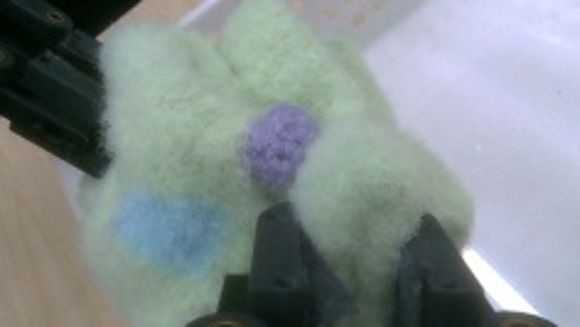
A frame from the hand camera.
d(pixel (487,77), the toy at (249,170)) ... 8.6 inches
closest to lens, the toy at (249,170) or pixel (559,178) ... The toy at (249,170)
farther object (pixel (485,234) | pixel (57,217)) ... Pixel (57,217)
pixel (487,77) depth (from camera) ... 10.9 inches
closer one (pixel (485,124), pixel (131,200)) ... Pixel (131,200)
